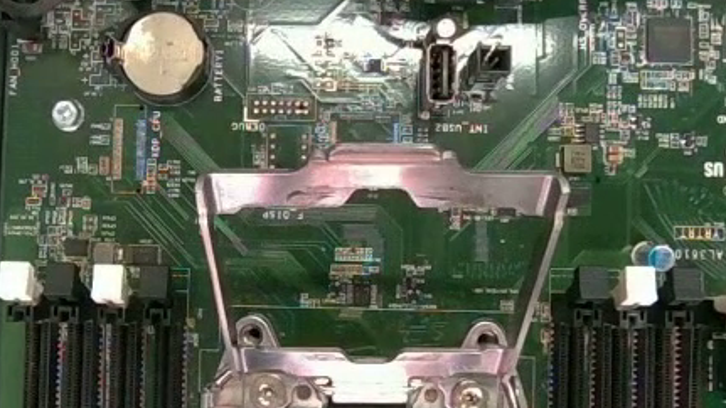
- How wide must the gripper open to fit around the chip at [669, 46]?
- roughly 1.1 centimetres
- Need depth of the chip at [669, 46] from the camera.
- roughly 16.2 centimetres
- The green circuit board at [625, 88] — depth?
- roughly 16.2 centimetres
